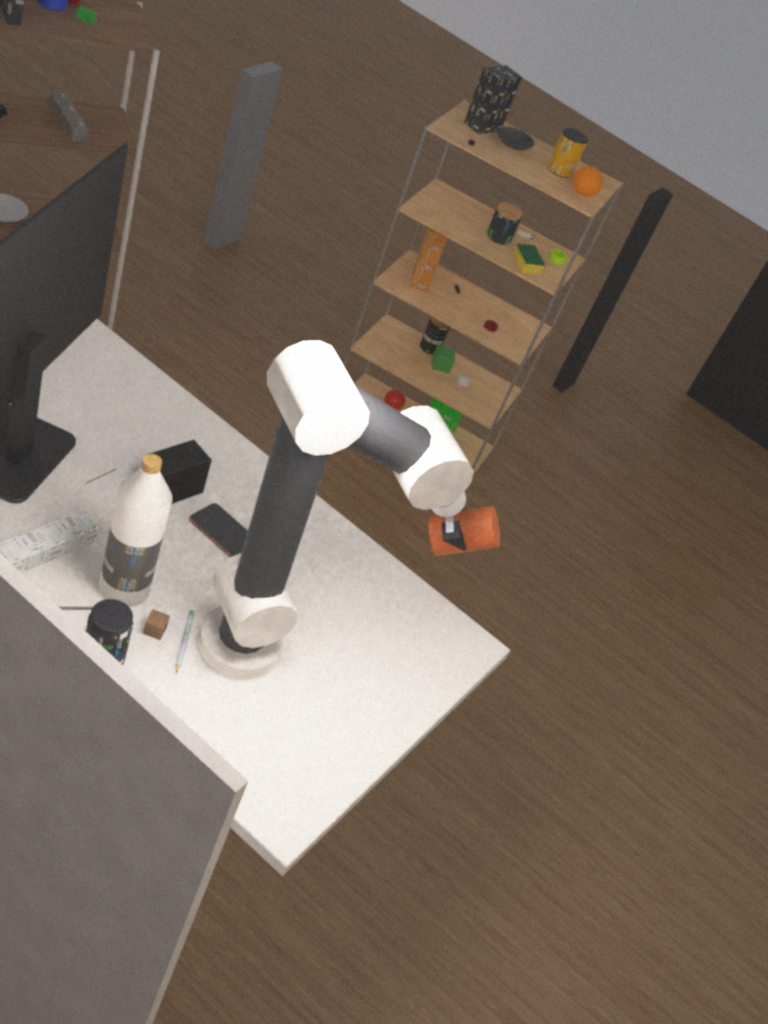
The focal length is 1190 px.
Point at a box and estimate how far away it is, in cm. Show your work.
Location: (49, 541)
Edges: (43, 526), (55, 557)
Size in pixels = √((55 - 43)² + (557 - 526)²) = 33 px
Actual size ≈ 5.9 cm
Distance = focal length × actual size / size in pixels = 1190 × 5.9 / 33 = 212.8 cm
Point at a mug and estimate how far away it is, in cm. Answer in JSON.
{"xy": [472, 529], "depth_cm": 203.1}
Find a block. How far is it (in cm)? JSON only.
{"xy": [184, 469], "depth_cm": 218.9}
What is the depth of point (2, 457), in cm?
218.7
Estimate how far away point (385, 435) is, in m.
1.71
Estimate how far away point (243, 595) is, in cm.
191.2
